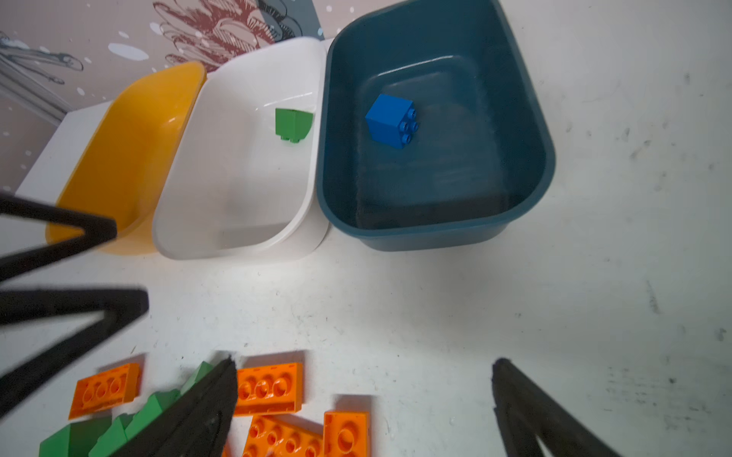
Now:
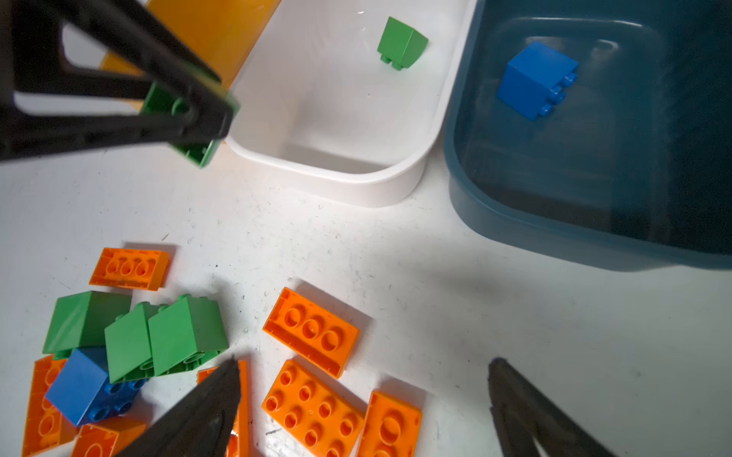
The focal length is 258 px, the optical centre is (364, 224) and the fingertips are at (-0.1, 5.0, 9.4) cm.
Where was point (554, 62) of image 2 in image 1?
[396, 105]
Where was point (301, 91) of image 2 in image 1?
[225, 184]
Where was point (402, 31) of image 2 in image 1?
[288, 115]
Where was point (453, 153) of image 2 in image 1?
[324, 202]
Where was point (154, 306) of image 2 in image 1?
[131, 415]
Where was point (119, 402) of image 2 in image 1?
out of view
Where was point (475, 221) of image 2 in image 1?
[374, 244]
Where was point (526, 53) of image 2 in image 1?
[376, 104]
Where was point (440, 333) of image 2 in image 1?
[372, 342]
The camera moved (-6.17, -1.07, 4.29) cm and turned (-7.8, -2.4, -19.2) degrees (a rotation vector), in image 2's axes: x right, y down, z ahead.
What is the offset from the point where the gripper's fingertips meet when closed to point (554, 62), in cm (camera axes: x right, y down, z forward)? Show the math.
Match in image 1: (396, 105)
Lens distortion: small
With the camera's turn undone = (396, 105) rotated by (7.8, 2.4, 19.2) degrees = (456, 80)
Shift in x = 456 − 554 = -98 px
Pixels from centre = 456 − 364 = 92 px
Depth = (focal length × move right − pixels from centre × move ahead) / shift = (258 × (-6.17) − 92 × 4.29) / (-98) = (-1591.86 − 394.68) / (-98) = -1986.54 / (-98) = 20.3 cm
Right of the camera ≈ 15.1 cm
Down from the camera ≈ -12.1 cm
From the fingertips = (right, down, depth) − fingertips = (15.1, -12.1, 20.3) − (-0.1, 5.0, 9.4) = (15.2, -17.1, 10.9) cm
Would closing now pinch that exact spot? no
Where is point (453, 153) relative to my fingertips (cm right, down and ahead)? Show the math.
Match in image 1: (324, 202)
Lens distortion: small
With the camera's turn undone = (324, 202) rotated by (7.8, 2.4, 19.2) degrees = (350, 156)
Shift in x = 350 − 453 = -103 px
Pixels from centre = 350 − 364 = -14 px
Depth = (focal length × move right − pixels from centre × move ahead) / shift = (258 × (-6.17) − (-14) × 4.29) / (-103) = (-1591.86 − (-60.06)) / (-103) = -1531.8 / (-103) = 14.9 cm
Right of the camera ≈ 5.1 cm
Down from the camera ≈ -3.9 cm
From the fingertips = (right, down, depth) − fingertips = (5.1, -3.9, 14.9) − (-0.1, 5.0, 9.4) = (5.2, -8.9, 5.5) cm
Would closing now pinch that exact spot? no
